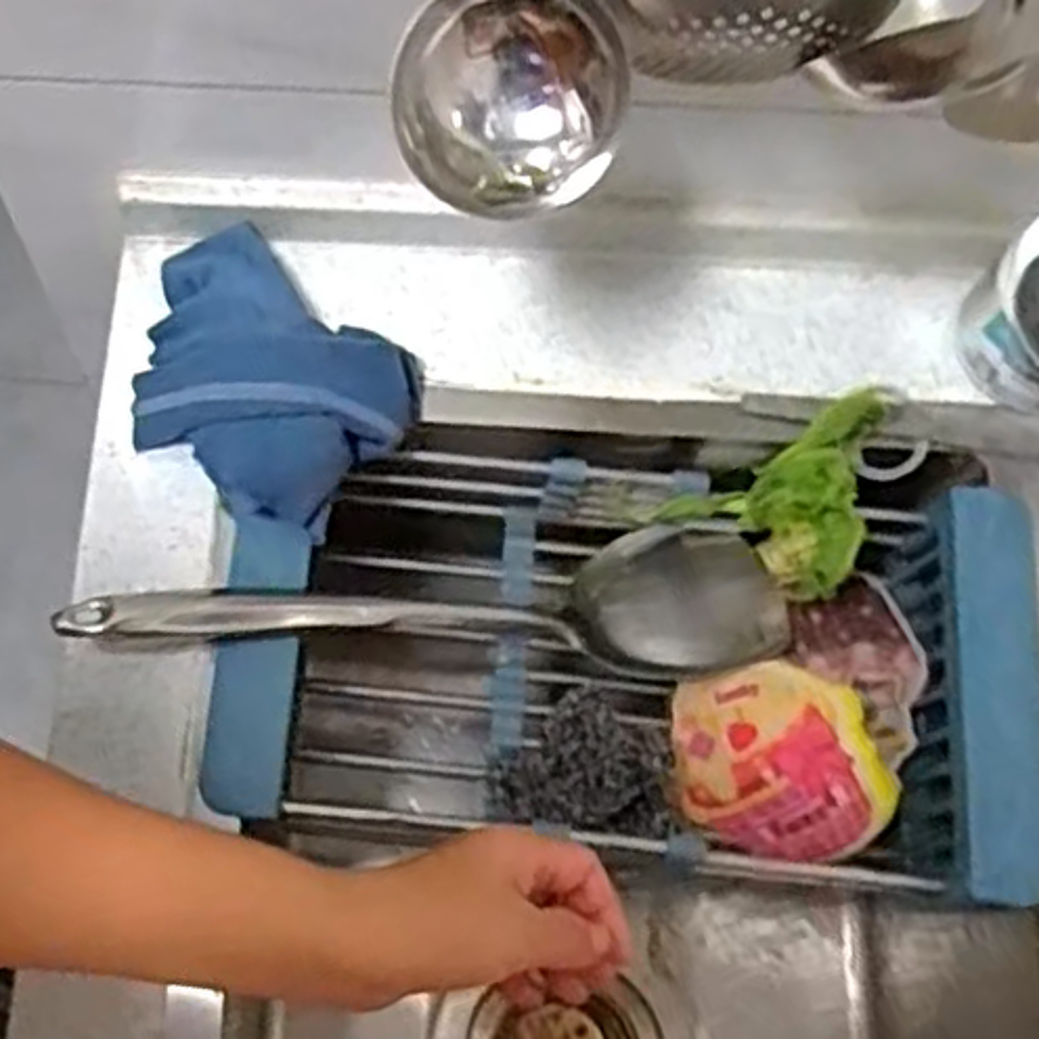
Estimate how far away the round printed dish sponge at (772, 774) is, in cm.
60.5
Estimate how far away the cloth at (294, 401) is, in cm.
60.1
